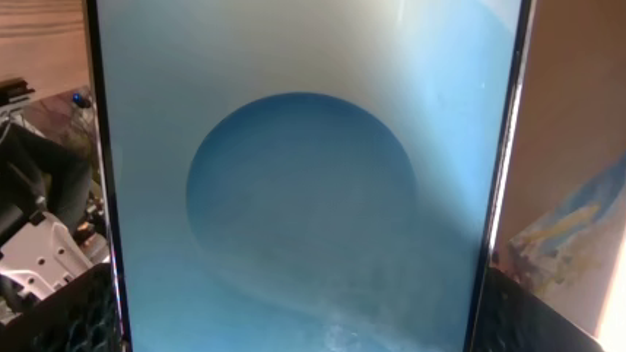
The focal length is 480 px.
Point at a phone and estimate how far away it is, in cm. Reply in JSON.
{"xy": [305, 46], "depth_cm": 7.4}
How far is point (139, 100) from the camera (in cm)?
7.6
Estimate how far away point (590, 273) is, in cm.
261.0
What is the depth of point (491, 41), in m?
0.072
